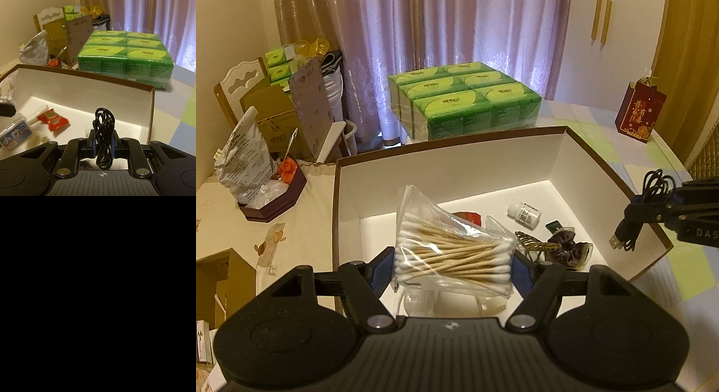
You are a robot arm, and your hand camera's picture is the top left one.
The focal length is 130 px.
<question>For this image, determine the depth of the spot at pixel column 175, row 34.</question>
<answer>41.6 inches</answer>
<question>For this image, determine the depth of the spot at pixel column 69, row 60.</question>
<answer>42.9 inches</answer>
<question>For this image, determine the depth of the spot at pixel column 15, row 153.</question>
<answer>9.8 inches</answer>
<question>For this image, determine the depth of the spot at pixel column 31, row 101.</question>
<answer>14.6 inches</answer>
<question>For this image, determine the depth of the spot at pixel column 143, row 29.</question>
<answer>47.2 inches</answer>
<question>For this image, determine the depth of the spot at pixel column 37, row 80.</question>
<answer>12.6 inches</answer>
